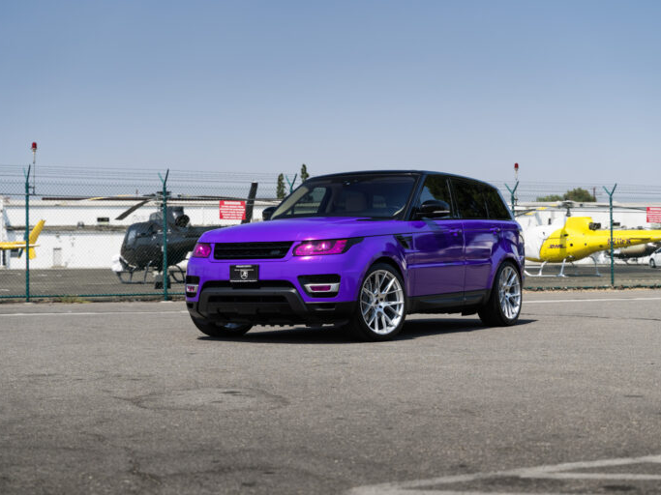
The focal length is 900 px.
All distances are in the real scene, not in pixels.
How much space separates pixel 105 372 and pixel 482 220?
18.7 feet

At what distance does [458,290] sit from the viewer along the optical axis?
10.5 meters

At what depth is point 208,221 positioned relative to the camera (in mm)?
66439

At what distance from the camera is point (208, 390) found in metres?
6.12

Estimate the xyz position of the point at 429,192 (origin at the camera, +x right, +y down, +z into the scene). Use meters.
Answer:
(1.14, -0.63, 10.39)

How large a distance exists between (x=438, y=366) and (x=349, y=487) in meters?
3.73

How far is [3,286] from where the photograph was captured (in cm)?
2783

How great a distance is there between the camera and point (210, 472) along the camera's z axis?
3.90m

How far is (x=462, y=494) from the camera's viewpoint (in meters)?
3.51

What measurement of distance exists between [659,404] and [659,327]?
224 inches

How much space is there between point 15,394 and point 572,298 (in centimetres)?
1376

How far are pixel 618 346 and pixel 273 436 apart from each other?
514cm

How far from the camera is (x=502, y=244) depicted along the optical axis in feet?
37.6

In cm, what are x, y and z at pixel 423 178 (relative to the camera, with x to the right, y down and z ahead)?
(107, -79, 1033)

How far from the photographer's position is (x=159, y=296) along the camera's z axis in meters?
18.2

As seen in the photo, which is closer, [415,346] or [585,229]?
[415,346]

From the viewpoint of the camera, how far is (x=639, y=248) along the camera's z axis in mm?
45232

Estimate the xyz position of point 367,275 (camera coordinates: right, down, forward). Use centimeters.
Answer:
(38, 28, 921)

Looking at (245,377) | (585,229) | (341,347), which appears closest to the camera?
(245,377)

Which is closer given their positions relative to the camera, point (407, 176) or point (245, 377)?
point (245, 377)

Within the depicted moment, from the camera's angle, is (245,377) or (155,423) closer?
(155,423)

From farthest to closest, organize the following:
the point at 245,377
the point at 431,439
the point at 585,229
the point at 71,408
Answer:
the point at 585,229 > the point at 245,377 > the point at 71,408 > the point at 431,439

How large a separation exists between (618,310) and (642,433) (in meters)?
9.60
